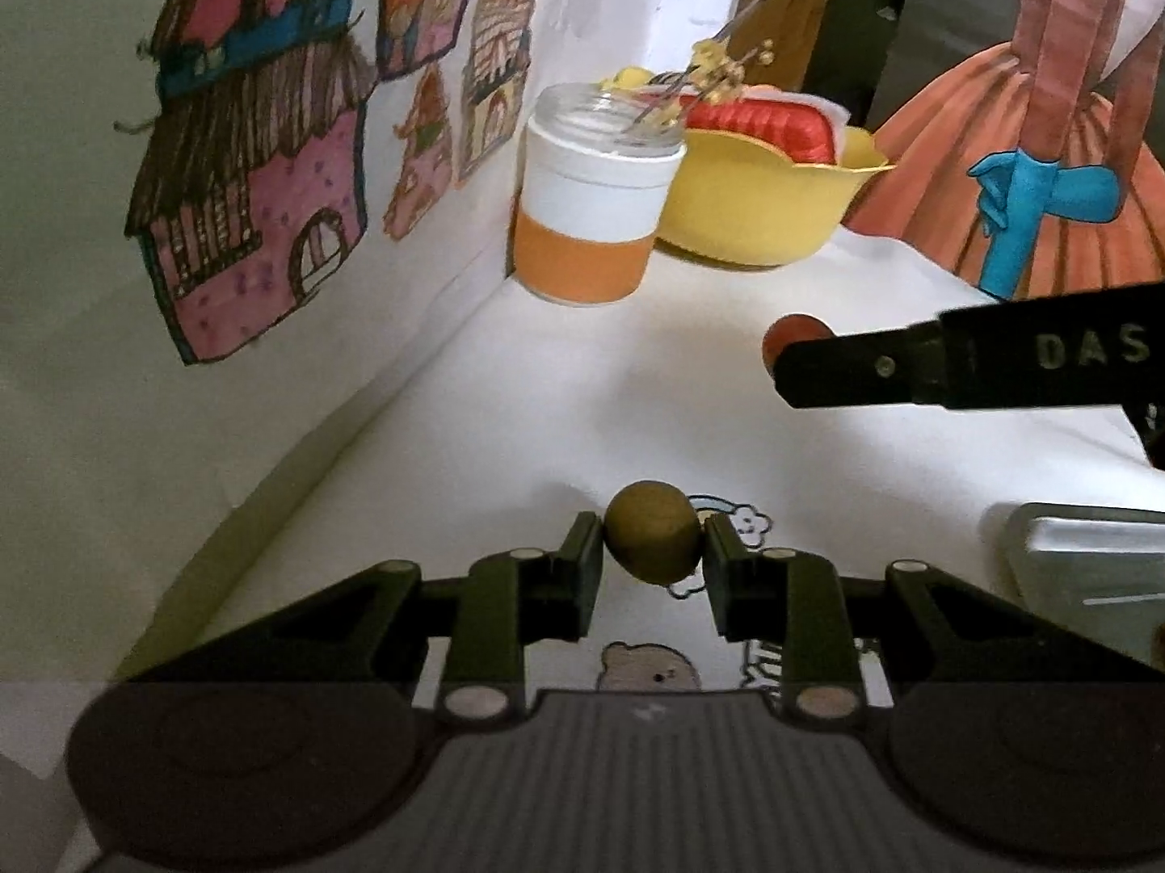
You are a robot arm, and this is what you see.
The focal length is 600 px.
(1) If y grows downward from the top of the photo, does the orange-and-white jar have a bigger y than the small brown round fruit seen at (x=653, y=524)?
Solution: no
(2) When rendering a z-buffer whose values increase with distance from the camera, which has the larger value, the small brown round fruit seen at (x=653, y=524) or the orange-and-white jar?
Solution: the orange-and-white jar
